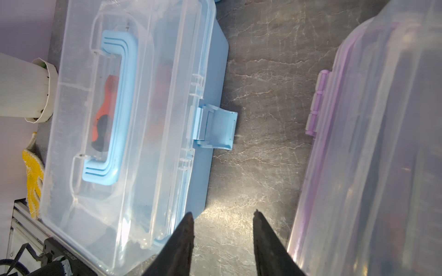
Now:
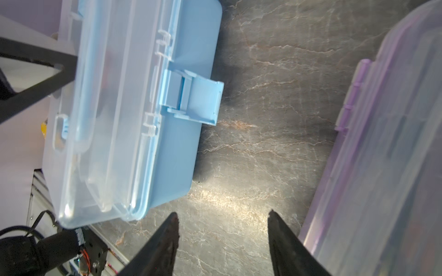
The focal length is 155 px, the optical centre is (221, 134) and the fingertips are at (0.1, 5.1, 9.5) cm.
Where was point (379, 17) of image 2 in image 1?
[337, 31]
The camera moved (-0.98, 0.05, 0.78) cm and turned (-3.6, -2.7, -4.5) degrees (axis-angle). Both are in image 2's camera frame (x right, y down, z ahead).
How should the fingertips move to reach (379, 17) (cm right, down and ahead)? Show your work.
Match in image 1: (337, 31)
Lens distortion: small
Corrected for the turn = (337, 31) rotated by (3.6, 2.7, 4.5) degrees = (363, 23)
Disparity in x = 363 − 379 = -16 px
Pixels from centre = 363 − 221 = 142 px
Depth = (focal length × move right − pixels from centre × move ahead) / disparity = (155 × (-0.98) − 142 × 0.78) / (-16) = (-151.9 − 110.76) / (-16) = -262.66 / (-16) = 16.4 cm
Right of the camera ≈ 16.8 cm
Down from the camera ≈ -11.7 cm
From the fingertips = (right, down, depth) − fingertips = (16.8, -11.7, 16.4) − (0.1, 5.1, 9.5) = (16.7, -16.8, 6.9) cm
Between the fingers? no
